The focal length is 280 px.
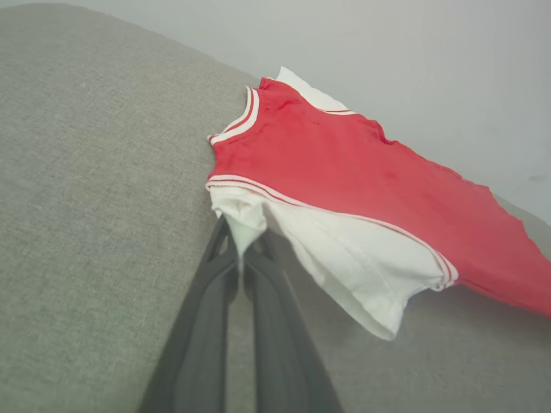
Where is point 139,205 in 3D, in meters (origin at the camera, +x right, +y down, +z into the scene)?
(-0.092, -0.001, 0.183)

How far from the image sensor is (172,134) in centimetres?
24.0

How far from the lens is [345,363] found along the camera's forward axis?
18.2 cm

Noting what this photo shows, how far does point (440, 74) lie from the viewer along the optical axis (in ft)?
2.020

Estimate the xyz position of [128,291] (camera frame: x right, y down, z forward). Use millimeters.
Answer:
(-82, 48, 152)

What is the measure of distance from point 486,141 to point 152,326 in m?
0.842

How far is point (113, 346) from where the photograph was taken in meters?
0.136

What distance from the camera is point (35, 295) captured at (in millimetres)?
131

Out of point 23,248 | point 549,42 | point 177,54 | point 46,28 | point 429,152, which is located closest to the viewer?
point 23,248

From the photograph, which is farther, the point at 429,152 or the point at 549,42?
the point at 429,152

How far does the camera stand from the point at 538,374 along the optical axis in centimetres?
25.1

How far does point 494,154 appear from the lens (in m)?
0.733

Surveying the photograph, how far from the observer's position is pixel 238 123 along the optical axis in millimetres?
288

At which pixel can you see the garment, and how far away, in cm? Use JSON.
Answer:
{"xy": [366, 178], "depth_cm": 29.6}

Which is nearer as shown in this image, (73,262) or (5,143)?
(73,262)

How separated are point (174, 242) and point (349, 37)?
0.588 m

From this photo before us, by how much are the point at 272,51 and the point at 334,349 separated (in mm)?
602

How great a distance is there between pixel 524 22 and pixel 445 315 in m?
0.636
